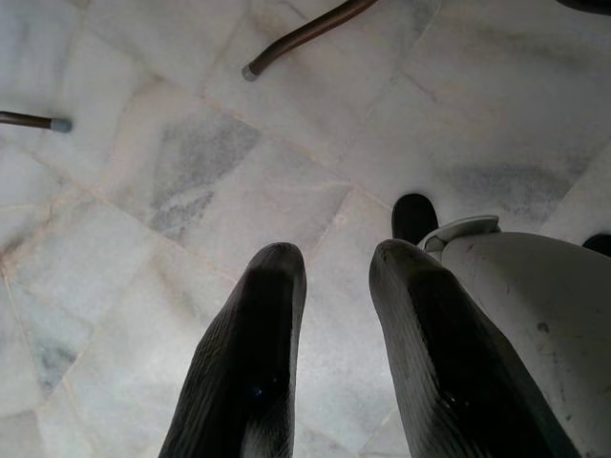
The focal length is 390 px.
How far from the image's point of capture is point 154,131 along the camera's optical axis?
0.739 meters

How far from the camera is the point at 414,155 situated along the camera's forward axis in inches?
25.82

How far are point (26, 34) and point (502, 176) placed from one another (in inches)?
38.41

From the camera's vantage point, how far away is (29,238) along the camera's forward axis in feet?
2.637

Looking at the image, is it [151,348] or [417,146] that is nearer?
[417,146]

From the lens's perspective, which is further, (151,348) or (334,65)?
(151,348)

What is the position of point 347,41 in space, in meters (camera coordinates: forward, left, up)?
(0.669, -0.063, 0.317)

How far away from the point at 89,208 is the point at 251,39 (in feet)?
1.481

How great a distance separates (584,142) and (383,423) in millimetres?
569

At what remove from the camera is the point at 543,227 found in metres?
0.631

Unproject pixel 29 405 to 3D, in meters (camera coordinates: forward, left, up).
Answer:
(0.823, 0.589, -0.374)

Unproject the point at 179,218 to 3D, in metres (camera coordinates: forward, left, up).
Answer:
(0.736, 0.245, 0.018)

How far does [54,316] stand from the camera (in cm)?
80.1

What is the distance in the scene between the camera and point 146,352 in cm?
76.6

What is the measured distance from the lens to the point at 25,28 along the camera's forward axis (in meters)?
0.821

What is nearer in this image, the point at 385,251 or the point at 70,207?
the point at 385,251

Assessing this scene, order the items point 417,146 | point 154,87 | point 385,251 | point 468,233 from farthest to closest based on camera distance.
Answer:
point 154,87 > point 417,146 > point 468,233 > point 385,251

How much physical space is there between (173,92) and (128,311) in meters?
0.430

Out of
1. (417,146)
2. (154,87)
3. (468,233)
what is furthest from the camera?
(154,87)

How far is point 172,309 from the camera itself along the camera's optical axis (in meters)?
0.750

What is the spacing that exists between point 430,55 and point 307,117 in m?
0.224

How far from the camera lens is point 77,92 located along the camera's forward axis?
2.550 ft

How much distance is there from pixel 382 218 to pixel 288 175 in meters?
0.179
